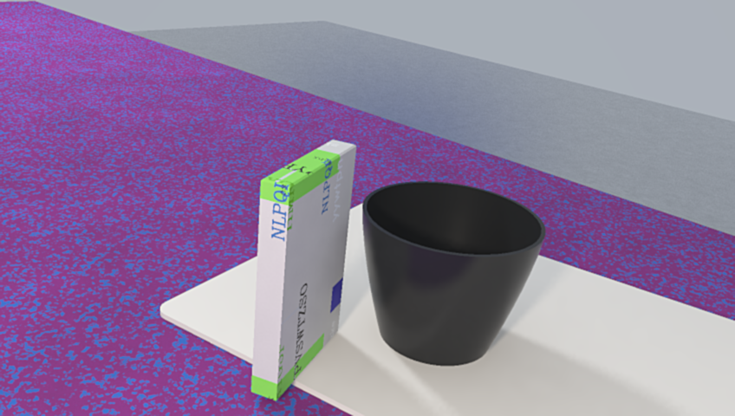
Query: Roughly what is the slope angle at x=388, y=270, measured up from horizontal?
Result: 79°
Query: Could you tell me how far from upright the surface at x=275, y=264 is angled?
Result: 0°
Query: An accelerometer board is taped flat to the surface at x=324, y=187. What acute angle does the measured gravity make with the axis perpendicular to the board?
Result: 90°
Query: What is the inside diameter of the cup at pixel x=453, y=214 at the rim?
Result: 9 cm
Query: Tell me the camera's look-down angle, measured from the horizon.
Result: 23°
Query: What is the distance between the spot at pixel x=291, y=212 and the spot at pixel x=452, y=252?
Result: 8 cm
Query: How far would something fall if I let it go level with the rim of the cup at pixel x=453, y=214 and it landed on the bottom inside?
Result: 7 cm
